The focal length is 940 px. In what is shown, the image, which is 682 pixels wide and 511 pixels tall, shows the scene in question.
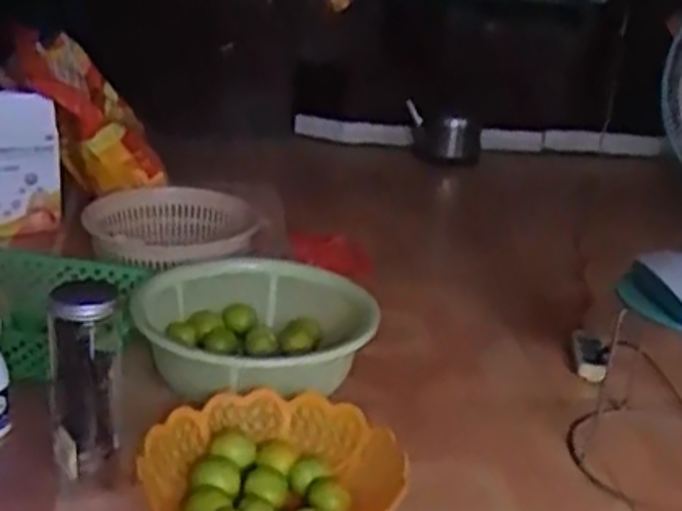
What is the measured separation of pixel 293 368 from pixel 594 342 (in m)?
1.239

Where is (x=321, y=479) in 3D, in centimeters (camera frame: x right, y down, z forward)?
(-1.5, 17.7, 74.1)

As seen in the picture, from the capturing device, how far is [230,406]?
0.790 meters

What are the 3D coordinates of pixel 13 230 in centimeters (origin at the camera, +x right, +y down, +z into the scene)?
(-42.3, -3.3, 121.5)

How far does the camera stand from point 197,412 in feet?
2.514

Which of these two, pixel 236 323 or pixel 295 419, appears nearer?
pixel 295 419

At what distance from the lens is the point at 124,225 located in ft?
3.906

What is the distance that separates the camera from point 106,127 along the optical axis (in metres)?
1.209

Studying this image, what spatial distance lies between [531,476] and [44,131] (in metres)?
0.928

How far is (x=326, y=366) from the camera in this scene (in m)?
0.843

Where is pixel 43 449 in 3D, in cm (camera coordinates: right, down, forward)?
(-25.1, 16.4, 79.1)

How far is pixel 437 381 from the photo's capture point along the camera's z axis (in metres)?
1.757

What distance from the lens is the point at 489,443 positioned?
1601 mm

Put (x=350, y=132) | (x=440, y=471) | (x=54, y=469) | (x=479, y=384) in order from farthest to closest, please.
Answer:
(x=350, y=132), (x=479, y=384), (x=440, y=471), (x=54, y=469)

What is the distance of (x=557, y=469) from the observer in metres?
1.560

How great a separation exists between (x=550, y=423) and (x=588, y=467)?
0.129 meters

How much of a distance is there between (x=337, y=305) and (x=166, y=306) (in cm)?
17.9

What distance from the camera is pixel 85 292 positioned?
70.0 centimetres

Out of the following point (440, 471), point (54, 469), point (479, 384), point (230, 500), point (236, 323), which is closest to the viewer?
point (230, 500)

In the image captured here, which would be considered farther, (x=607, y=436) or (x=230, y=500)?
(x=607, y=436)

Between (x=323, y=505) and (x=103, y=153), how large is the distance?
0.649 meters

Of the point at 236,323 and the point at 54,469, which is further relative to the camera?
the point at 236,323

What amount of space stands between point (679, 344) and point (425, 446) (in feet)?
1.746
